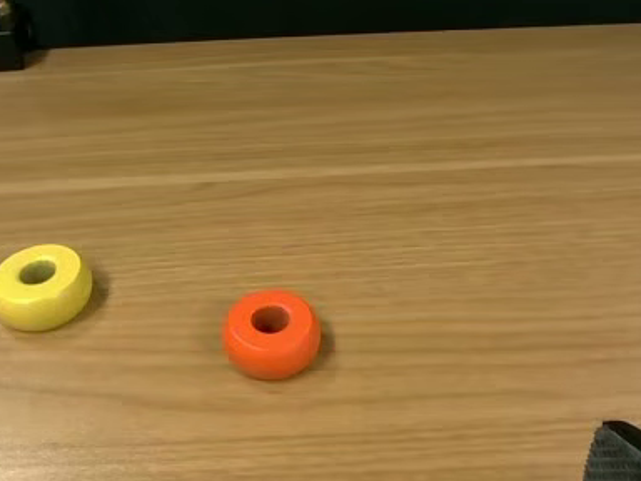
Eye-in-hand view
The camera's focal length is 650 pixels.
Tell me the distance from the camera to the spot at (364,431). Report lengths in centimetres. Reply in plain English.
26.7 cm or so.
What depth would a depth sensor at the camera report for the spot at (393,54)? Report lengths in centimetres. Reply in plain English.
Maybe 56.6 cm.
Looking at this photo, would you say the spot at (186,45) is nearer to the camera than the spot at (344,166)? (Y/N)
N.
How far into the scene is the spot at (117,274), counting from the camera? Report lengths in centimetres. Reply in plain English.
That's 33.9 cm.
How far is the spot at (186,45) away from the spot at (364,431)? Report lengths in centimetres. Reply in plain English.
About 43.5 cm.
I'm wondering how far the spot at (344,166) is from the spot at (576,324). Report lengths in centimetres. Reply in plain English.
My estimate is 17.5 cm.
How far into the scene is the spot at (237,351), counting from the camera? Report lengths in centimetres. Reply in plain English.
It's about 27.9 cm away.
